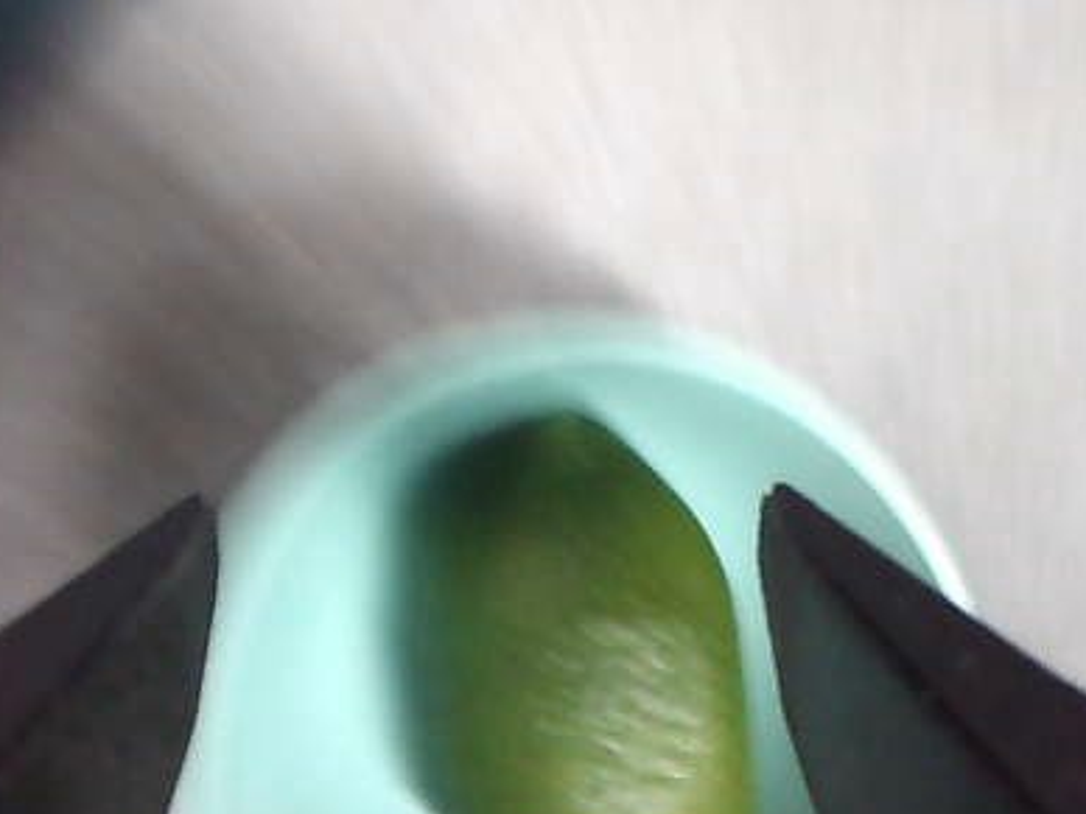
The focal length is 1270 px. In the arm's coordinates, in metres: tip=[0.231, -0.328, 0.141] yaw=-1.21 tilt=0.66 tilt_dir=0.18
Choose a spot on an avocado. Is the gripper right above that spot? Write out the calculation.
Avocado: pixel (586, 672)
Spot straight below the gripper: (426, 558)
Gap right in the picture ~ 0.022 m
Gap up in the picture ~ -0.017 m
Picture right, in the arm's axes = (cos(yaw), sin(yaw)) = (cos(-1.21), sin(-1.21)) = (0.353, -0.936)
Picture up, in the arm's axes = (-sin(yaw), cos(yaw)) = (0.936, 0.353)
Move = gap right * picture right + gap up * picture up = 0.022 * (0.353, -0.936) + (-0.017) * (0.936, 0.353) = (-0.008, -0.027) m
Target = tip + move = (0.231, -0.328) + (-0.008, -0.027) = (0.223, -0.355) m
Length of the move = sqrt((-0.008)**2 + (-0.027)**2) = 0.028 m
Lined up (within 0.02 m)? 0.028 >= 0.02, so no
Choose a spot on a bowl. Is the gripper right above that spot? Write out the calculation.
Bowl: pixel (281, 672)
Spot straight below the gripper: (426, 558)
Gap right in the picture ~ -0.023 m
Gap up in the picture ~ -0.018 m
Picture right, in the arm's axes = (cos(yaw), sin(yaw)) = (cos(-1.21), sin(-1.21)) = (0.353, -0.936)
Picture up, in the arm's axes = (-sin(yaw), cos(yaw)) = (0.936, 0.353)
Move = gap right * picture right + gap up * picture up = -0.023 * (0.353, -0.936) + (-0.018) * (0.936, 0.353) = (-0.025, 0.015) m
Target = tip + move = (0.231, -0.328) + (-0.025, 0.015) = (0.206, -0.313) m
Length of the move = sqrt((-0.025)**2 + 0.015**2) = 0.029 m
Lined up (within 0.02 m)? 0.029 >= 0.02, so no
